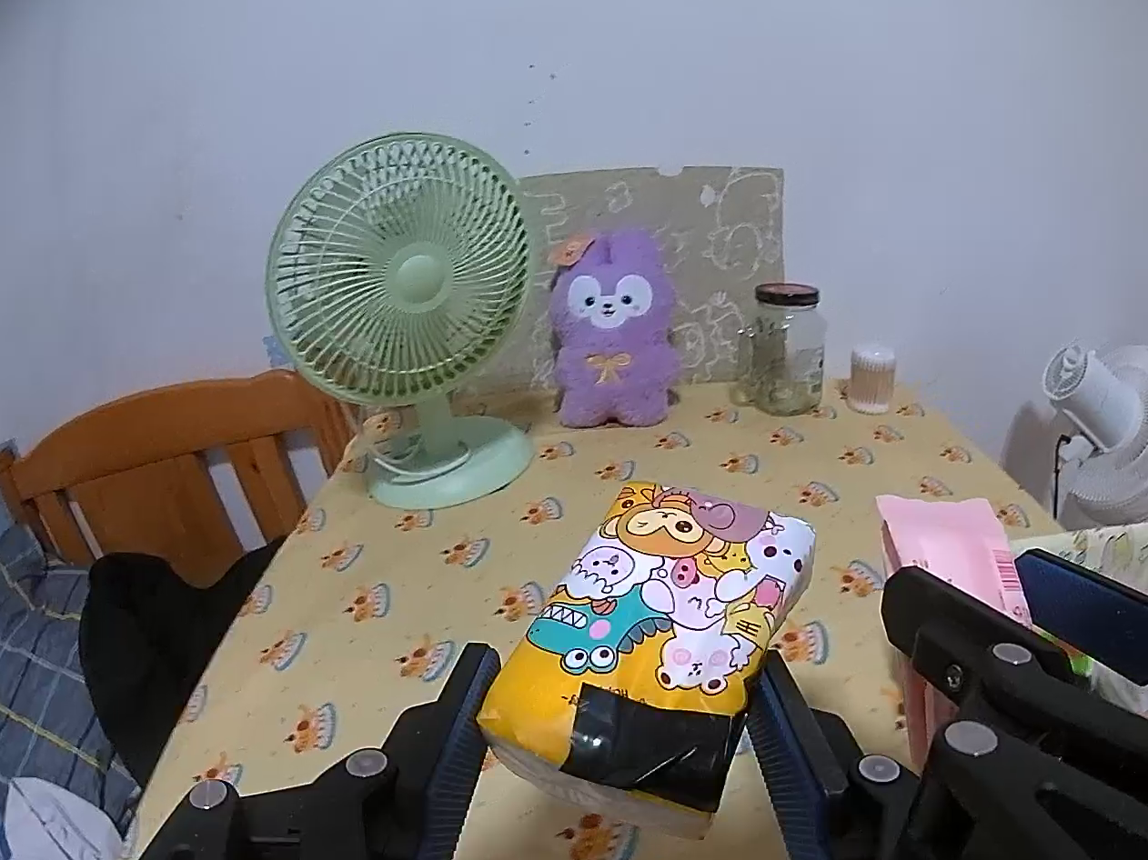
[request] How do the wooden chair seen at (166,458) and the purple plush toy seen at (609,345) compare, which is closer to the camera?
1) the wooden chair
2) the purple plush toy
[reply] 2
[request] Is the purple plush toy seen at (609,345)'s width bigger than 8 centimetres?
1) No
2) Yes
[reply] 2
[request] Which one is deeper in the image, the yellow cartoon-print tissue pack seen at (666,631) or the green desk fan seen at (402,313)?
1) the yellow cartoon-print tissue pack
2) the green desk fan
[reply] 2
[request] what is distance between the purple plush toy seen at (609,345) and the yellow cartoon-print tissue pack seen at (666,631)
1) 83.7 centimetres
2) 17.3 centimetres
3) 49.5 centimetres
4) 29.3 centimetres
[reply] 3
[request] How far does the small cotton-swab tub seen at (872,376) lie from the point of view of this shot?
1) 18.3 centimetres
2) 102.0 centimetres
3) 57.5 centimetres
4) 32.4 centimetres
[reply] 3
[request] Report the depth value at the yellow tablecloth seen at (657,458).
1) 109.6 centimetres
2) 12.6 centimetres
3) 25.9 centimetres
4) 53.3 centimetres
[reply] 4
